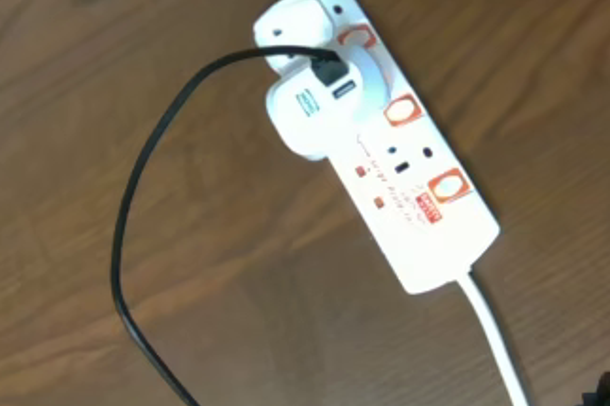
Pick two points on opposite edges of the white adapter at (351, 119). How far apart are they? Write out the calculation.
Physical size ≈ 20.4 cm
Opposite edges: (278, 4), (454, 279)
Size in the image = √((454 - 278)² + (279 - 4)²) = 326 px
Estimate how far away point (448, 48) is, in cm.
38.7
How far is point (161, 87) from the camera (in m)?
0.45
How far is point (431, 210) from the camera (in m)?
0.36
